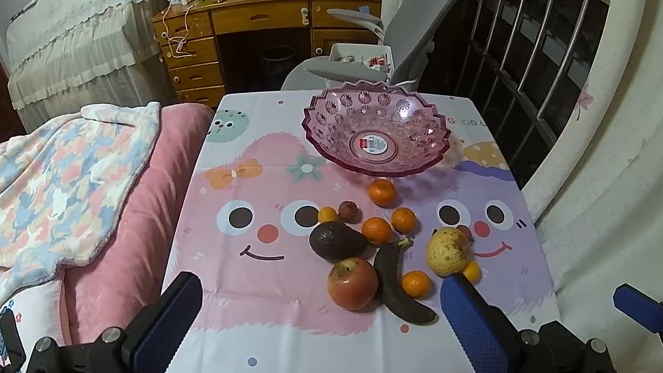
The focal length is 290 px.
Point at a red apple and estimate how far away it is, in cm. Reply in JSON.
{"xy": [352, 283], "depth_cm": 34.4}
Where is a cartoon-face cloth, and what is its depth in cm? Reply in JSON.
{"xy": [250, 214], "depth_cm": 46.9}
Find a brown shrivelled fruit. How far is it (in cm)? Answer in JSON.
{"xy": [349, 212], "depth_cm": 43.9}
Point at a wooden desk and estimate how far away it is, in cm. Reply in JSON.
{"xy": [264, 15], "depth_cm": 115.2}
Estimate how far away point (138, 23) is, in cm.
110.8
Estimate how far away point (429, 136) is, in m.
0.519
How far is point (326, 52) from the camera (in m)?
1.315
